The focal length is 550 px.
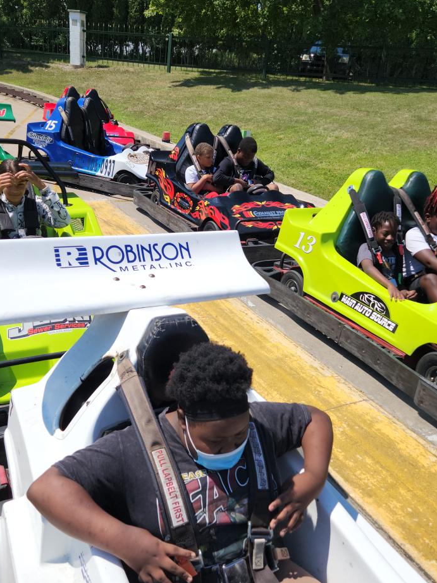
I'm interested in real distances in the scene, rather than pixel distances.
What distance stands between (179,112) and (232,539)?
1749cm

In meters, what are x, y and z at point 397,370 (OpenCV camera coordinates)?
(1.36, 0.60, 4.22)

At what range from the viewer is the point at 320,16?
21665mm

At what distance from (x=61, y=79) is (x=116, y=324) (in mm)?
22872

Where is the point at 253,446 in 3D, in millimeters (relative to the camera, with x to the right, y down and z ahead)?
(120, 530, 1870)

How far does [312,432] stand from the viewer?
210 centimetres

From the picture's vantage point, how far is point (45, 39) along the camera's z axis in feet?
93.9

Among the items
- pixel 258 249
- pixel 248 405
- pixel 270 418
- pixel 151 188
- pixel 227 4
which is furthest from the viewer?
pixel 227 4

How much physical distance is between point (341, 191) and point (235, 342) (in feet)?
5.77

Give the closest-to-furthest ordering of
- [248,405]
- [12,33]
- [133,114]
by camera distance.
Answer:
[248,405]
[133,114]
[12,33]

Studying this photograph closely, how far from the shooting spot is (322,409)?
4.18m

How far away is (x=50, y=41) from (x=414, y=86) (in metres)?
18.2

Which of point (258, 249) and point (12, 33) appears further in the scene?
point (12, 33)

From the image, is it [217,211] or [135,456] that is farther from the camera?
[217,211]

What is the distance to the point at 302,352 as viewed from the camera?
503 centimetres

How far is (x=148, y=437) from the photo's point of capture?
177 cm

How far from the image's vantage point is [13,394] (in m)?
2.66

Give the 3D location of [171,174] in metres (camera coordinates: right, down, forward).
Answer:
(-0.71, -1.76, 8.26)

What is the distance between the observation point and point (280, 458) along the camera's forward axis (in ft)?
7.32

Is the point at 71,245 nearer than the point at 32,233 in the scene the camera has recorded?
Yes

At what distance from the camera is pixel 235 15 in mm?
22536

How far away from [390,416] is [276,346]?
1253 millimetres

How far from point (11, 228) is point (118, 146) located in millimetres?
6557
